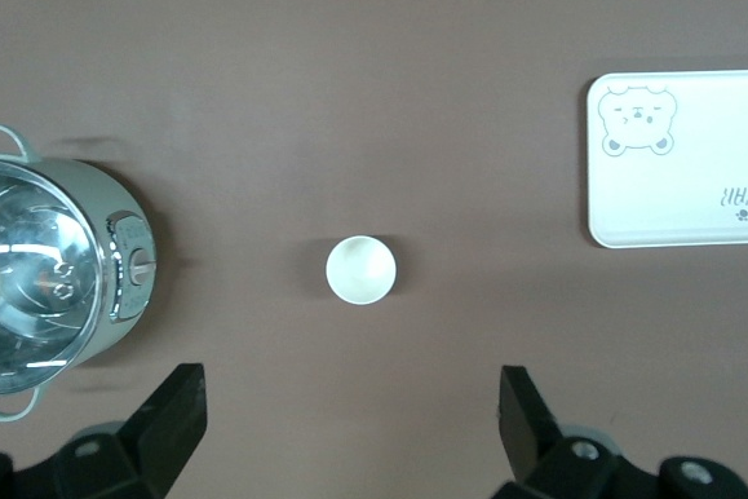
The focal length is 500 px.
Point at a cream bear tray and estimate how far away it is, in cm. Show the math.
Position in the image: (687, 149)
Edge pixels: (688, 73), (693, 244)
Size in pixels = √((693 - 688)² + (244 - 73)²) = 171 px
Physical size ≈ 22.0 cm
Depth = focal length × physical size / size in pixels = 500 × 22.0 / 171 = 64.3 cm
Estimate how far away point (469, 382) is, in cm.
65.1
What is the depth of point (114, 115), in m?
0.631
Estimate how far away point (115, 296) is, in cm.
52.4
